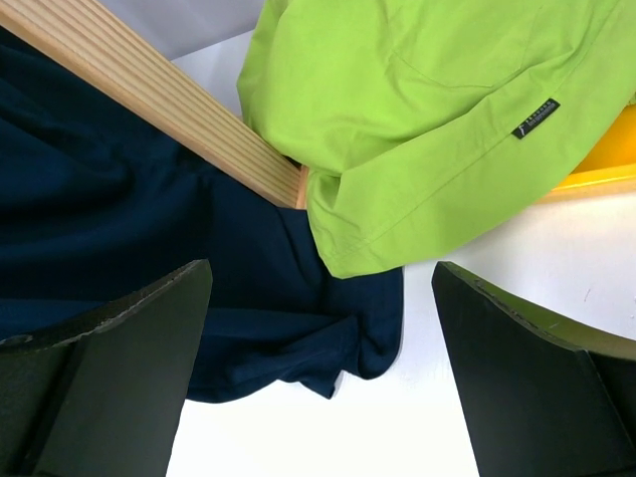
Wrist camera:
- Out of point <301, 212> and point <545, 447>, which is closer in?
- Point <545, 447>.
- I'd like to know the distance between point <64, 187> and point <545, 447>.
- 293 mm.
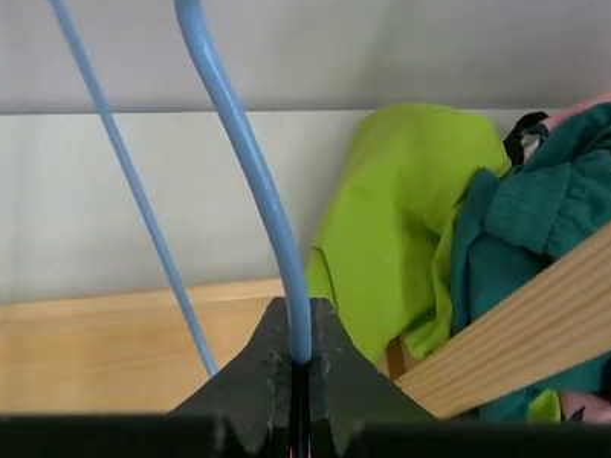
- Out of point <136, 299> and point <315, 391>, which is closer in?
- Point <315, 391>.
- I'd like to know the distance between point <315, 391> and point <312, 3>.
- 474 mm.
